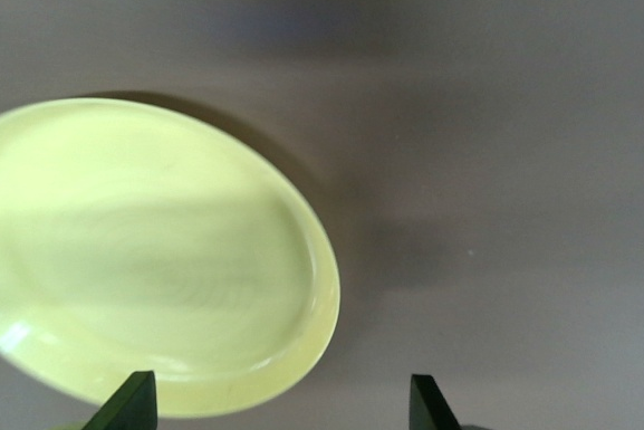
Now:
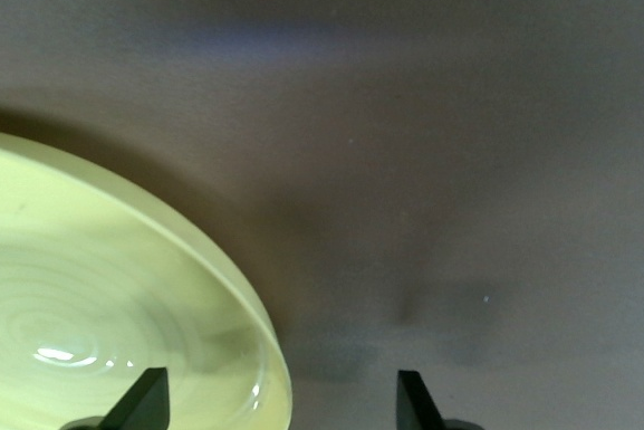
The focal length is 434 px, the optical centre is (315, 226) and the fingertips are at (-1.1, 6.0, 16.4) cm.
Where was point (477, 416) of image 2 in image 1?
[454, 361]
